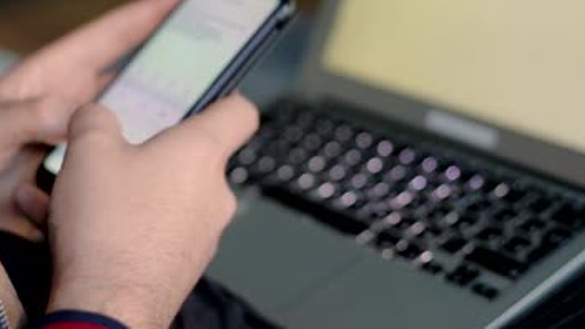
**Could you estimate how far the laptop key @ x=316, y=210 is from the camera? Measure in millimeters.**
I'd say 1035 mm.

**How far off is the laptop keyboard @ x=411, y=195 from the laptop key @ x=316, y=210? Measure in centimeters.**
Best guess: 7 cm.

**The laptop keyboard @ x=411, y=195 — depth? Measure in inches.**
41 in.

